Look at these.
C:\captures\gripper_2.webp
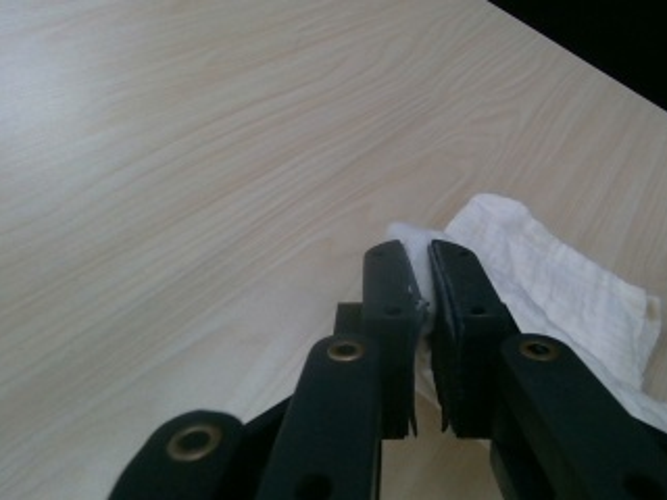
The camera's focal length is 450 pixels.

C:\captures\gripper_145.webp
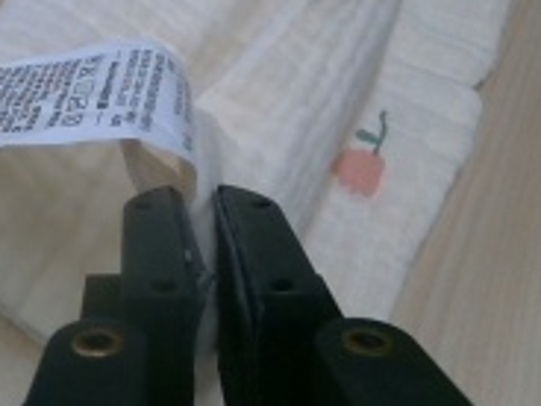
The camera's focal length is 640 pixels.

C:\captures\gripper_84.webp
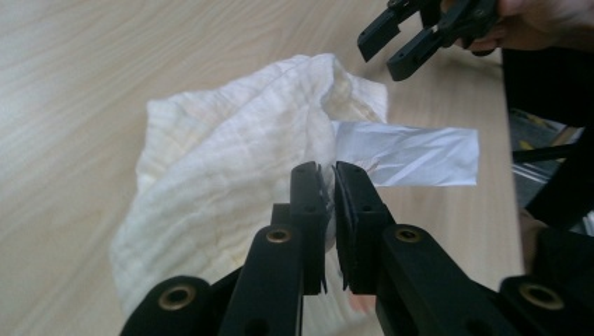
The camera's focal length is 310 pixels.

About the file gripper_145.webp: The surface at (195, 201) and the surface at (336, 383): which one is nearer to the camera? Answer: surface at (336, 383)
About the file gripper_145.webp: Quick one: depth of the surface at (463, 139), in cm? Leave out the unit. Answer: 20.9
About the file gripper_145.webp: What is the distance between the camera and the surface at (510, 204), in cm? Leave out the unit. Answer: 20.3
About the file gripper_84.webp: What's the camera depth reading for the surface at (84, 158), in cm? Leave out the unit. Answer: 18.0
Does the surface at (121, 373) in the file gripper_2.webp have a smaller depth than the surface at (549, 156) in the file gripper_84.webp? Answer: Yes.
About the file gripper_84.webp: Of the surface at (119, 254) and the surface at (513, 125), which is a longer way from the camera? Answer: surface at (513, 125)
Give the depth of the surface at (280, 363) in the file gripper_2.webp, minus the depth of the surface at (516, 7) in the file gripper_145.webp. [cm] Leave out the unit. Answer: -4.8
